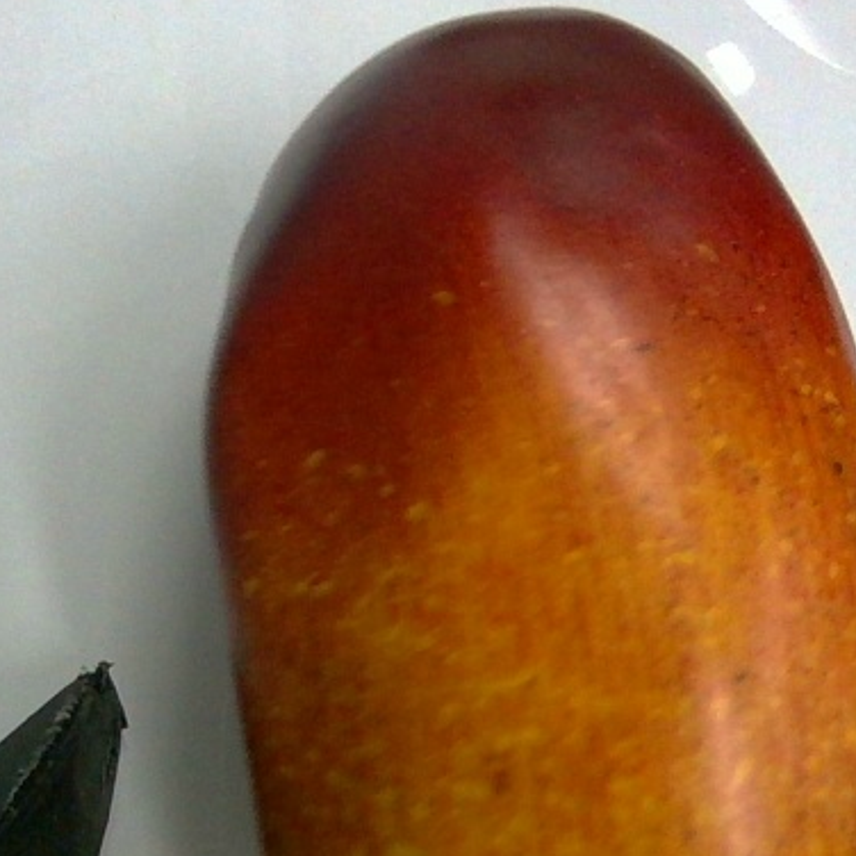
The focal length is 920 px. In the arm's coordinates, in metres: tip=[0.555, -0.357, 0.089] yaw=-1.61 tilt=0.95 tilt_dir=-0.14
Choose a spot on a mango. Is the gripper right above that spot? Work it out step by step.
Mango: pixel (574, 561)
Spot straight below the gripper: (494, 692)
Error right in the image: about -0.003 m
Error up in the image: about 0.001 m
Image right, in the arm's axes = (cos(yaw), sin(yaw)) = (cos(-1.61), sin(-1.61)) = (-0.039, -0.999)
Image up, in the arm's axes = (-sin(yaw), cos(yaw)) = (0.999, -0.039)
Move = error right * image right + error up * image up = -0.003 * (-0.039, -0.999) + 0.001 * (0.999, -0.039) = (0.001, 0.003) m
Target = tip + move = (0.555, -0.357) + (0.001, 0.003) = (0.556, -0.354) m
Length of the move = sqrt(0.001^2 + 0.003^2) = 0.003 m
Lined up (within 0.02 m)? 0.003 < 0.02, so yes
